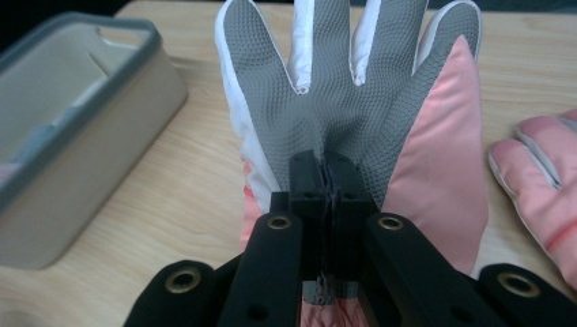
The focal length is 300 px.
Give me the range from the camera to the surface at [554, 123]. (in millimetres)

Roughly 213 millimetres.

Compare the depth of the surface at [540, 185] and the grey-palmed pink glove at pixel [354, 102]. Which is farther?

The surface at [540, 185] is the farther one.

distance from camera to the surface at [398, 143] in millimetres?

Approximately 108 millimetres.

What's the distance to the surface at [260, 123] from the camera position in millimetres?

I'd estimate 122 millimetres.

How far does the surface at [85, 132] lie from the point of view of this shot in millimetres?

About 258 millimetres.

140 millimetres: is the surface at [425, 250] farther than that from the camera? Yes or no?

No.

